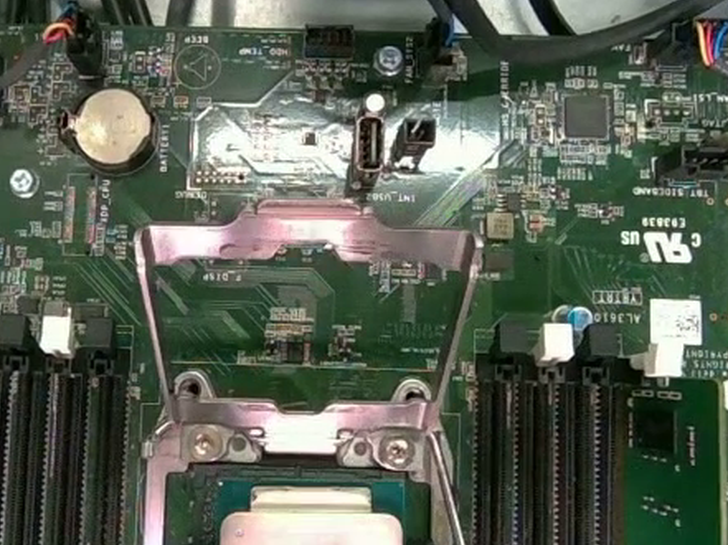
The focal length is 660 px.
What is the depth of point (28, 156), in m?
0.17
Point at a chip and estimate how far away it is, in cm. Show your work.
Position in the image: (583, 111)
Opposite edges: (565, 117), (608, 117)
Apparent size = 608 - 565 = 43 px
Physical size ≈ 1.1 cm
Depth = focal length · physical size / apparent size = 660 · 1.1 / 43 = 16.9 cm
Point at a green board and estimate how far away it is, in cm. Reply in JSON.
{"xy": [301, 329], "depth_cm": 16.6}
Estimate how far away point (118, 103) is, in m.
0.17
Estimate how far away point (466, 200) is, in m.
0.17
